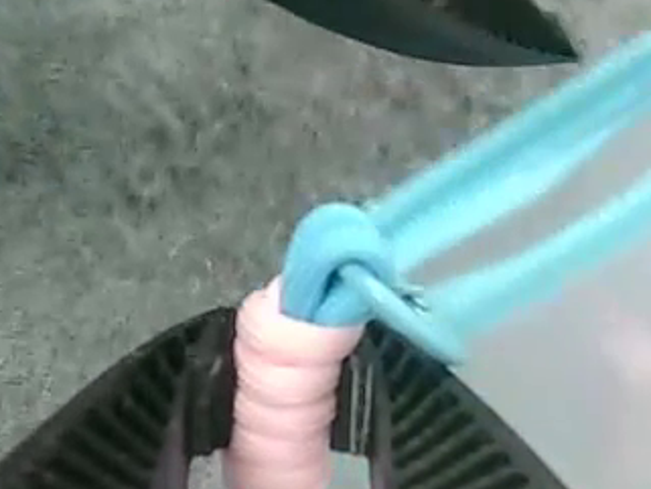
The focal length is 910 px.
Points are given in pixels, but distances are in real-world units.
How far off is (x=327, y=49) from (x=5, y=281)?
0.128m

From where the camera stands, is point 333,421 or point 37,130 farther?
point 37,130

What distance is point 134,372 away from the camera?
116 mm

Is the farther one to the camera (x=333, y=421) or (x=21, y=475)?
(x=333, y=421)

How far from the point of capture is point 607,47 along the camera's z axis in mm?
329

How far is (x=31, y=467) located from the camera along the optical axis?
97mm

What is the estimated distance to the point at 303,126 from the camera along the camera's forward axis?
305 mm

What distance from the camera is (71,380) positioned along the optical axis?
28.8 centimetres

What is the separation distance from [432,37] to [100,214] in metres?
0.163

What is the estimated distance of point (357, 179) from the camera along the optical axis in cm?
30.8

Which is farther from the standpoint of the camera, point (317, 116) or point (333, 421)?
point (317, 116)

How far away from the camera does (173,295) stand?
29.5cm

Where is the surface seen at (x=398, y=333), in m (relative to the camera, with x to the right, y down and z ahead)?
(0.010, 0.012, 0.126)

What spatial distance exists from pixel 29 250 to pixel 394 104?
12.8 cm

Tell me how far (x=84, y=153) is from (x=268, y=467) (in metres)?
0.186

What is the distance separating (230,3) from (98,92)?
5.2cm

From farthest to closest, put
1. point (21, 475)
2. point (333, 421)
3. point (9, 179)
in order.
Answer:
point (9, 179) → point (333, 421) → point (21, 475)

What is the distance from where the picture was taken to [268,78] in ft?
0.993

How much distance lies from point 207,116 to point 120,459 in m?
0.208

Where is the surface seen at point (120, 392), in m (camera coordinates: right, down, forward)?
(-0.025, 0.018, 0.113)

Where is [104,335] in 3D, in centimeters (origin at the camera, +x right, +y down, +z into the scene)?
(-6.9, 2.8, 29.0)

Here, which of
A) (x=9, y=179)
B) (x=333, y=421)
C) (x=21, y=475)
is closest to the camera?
(x=21, y=475)

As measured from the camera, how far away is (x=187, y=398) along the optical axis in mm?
116
